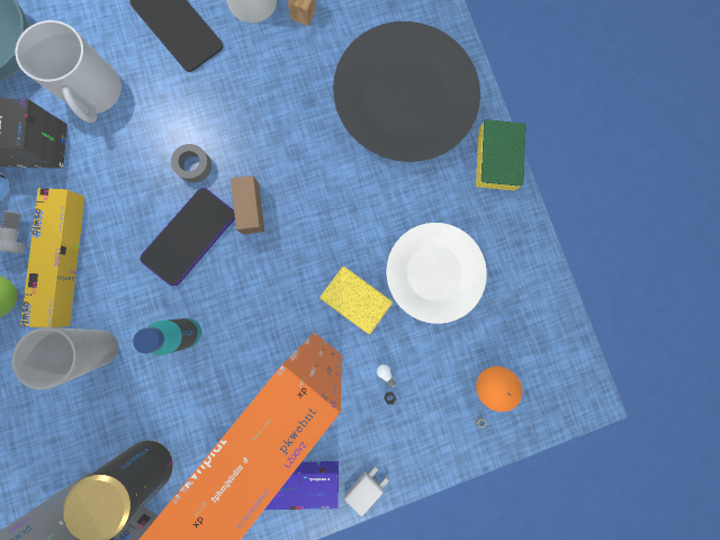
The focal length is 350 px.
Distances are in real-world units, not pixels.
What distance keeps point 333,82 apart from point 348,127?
7.7 centimetres

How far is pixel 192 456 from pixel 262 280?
273 mm

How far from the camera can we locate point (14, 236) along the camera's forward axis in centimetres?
50.8

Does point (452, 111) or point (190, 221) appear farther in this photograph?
point (452, 111)

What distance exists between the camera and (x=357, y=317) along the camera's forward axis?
1.682 feet

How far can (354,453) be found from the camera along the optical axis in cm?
52.1

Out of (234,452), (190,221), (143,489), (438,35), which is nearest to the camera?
(234,452)

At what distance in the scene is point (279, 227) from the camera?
1.794 ft

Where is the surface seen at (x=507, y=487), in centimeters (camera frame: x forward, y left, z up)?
(131.5, -55.7, -81.9)

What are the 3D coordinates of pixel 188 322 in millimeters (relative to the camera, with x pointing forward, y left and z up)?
(500, 245, -75)

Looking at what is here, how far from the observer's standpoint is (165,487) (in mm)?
504

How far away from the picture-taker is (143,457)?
46.1 centimetres

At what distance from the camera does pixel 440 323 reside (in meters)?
0.527

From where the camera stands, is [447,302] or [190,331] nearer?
[190,331]

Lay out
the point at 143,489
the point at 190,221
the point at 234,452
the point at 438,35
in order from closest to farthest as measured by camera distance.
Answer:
1. the point at 234,452
2. the point at 143,489
3. the point at 190,221
4. the point at 438,35

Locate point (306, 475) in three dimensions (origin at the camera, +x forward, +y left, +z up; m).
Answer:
(0.479, 0.073, -0.281)

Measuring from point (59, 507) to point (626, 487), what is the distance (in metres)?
1.741

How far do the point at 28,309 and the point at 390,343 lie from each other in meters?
0.513

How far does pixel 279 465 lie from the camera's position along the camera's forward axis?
24.9 cm

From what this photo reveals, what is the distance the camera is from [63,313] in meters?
0.505

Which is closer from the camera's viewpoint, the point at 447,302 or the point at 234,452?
the point at 234,452

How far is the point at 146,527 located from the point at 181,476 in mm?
66

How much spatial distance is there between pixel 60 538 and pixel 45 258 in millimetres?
351
